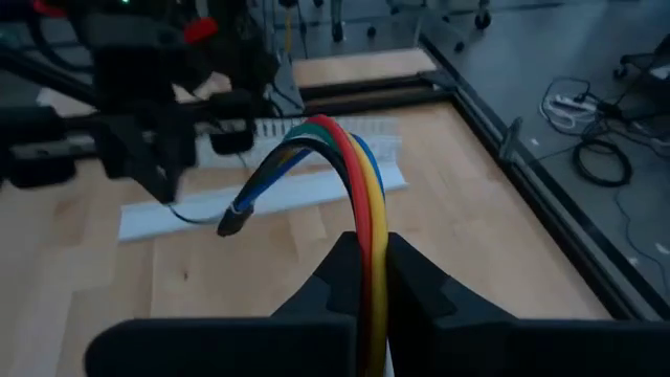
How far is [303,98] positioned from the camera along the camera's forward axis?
0.606 metres

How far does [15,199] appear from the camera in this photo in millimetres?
454

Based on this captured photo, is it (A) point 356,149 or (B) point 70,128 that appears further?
(B) point 70,128

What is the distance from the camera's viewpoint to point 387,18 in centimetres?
259.0

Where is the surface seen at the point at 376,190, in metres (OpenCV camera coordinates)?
(0.011, 0.000, 0.100)

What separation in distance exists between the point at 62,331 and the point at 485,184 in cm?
56.6

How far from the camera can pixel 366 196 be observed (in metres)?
0.099

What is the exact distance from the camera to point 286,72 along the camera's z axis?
585 millimetres

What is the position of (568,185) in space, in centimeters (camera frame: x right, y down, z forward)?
(116.0, -2.1, 169.6)

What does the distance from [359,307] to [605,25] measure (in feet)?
12.901

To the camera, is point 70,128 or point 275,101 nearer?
point 70,128

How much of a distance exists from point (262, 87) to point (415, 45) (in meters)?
2.119

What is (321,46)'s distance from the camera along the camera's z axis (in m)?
2.258

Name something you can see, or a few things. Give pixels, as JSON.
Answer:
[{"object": "cables", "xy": [361, 197]}]

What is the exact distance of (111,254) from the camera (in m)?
0.412

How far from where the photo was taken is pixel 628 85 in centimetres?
226.6

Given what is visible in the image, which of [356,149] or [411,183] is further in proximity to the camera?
[411,183]

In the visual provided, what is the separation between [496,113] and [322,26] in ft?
4.399
